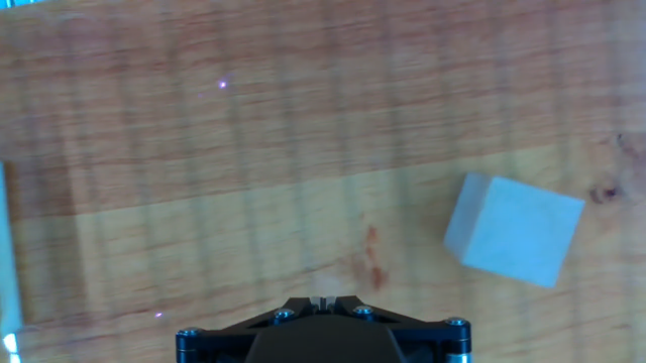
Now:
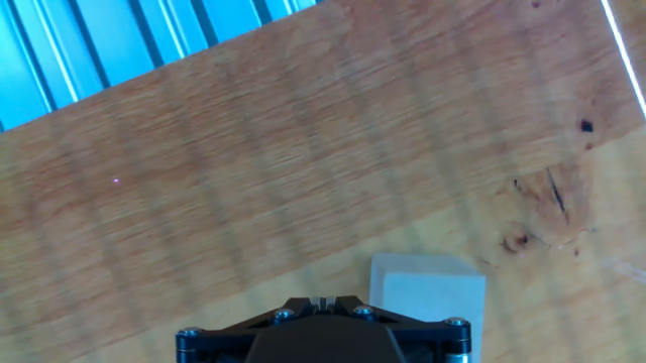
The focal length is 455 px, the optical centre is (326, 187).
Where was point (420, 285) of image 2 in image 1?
[523, 195]
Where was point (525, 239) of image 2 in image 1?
[613, 192]
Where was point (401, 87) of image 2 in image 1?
[538, 20]
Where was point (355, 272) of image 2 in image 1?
[448, 184]
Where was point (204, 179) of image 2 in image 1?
[333, 65]
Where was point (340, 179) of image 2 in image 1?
[457, 95]
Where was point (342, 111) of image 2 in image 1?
[477, 30]
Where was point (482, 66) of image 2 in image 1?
[619, 19]
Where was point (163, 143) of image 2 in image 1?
[304, 23]
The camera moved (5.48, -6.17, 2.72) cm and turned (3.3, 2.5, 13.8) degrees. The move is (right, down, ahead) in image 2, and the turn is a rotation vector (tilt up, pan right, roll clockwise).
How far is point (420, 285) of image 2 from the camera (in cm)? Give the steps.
Match in image 1: (523, 195)
Lens distortion: small
Without the rotation = (523, 195) rotated by (-3.3, -2.5, -13.8) degrees = (499, 177)
Parallax in y = 177 - 285 = -108 px
Pixels from centre = 177 - 187 = -10 px
Depth = (focal length * move down - pixels from centre * move ahead) / parallax = (455 * (-6.17) - (-10) * 2.72) / (-108) = (-2807.35 - (-27.2)) / (-108) = -2780.15 / (-108) = 25.7 cm
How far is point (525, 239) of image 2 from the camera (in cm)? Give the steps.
Match in image 1: (613, 192)
Lens distortion: small
Without the rotation = (613, 192) rotated by (-3.3, -2.5, -13.8) degrees = (582, 153)
Parallax in y = 153 - 239 = -86 px
Pixels from centre = 153 - 187 = -34 px
Depth = (focal length * move down - pixels from centre * move ahead) / parallax = (455 * (-6.17) - (-34) * 2.72) / (-86) = (-2807.35 - (-92.48)) / (-86) = -2714.87 / (-86) = 31.6 cm
